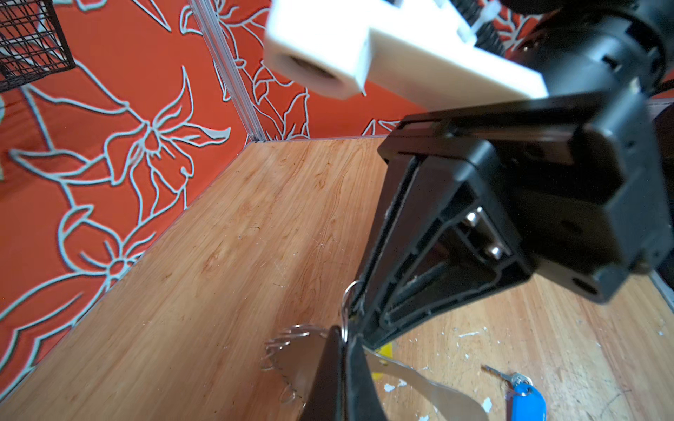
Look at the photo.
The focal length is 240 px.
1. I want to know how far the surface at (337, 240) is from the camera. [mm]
368 mm
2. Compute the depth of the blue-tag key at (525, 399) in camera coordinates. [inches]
7.7 in
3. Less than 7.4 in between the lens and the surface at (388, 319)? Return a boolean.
True
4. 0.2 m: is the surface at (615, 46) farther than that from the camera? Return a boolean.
False
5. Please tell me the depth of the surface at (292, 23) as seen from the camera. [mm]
61 mm
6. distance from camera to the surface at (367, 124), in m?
0.648 m
